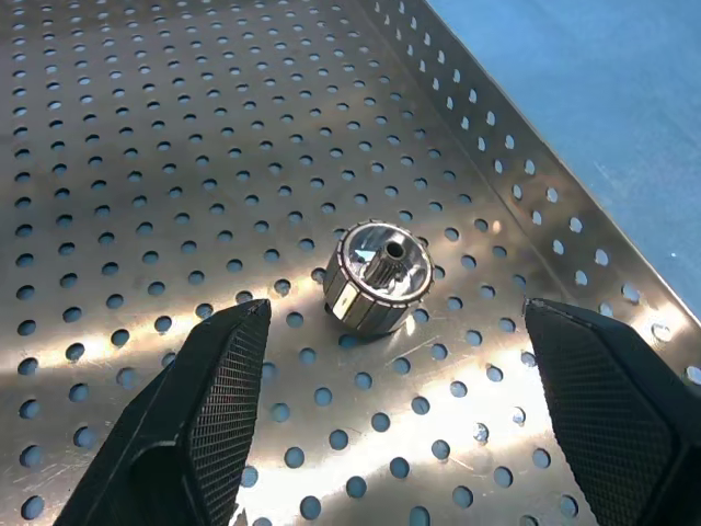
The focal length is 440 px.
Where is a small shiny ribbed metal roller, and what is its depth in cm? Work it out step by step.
Location: (378, 278)
Edges: (339, 319), (411, 234)
Size in the image = sqrt((411 - 339)^2 + (319 - 234)^2) = 111 px
Physical size: about 4.3 cm
Distance = focal length * physical size / size in the image = 440 * 4.3 / 111 = 17.0 cm
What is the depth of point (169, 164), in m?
0.219
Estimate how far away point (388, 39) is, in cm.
27.1
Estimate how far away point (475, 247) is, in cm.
20.0
